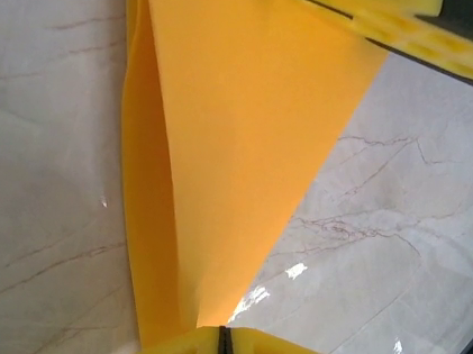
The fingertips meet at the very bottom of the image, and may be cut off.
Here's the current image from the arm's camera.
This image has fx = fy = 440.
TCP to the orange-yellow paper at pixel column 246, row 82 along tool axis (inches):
1.2
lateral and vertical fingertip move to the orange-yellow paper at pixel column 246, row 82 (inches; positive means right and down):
[0.2, -1.9]
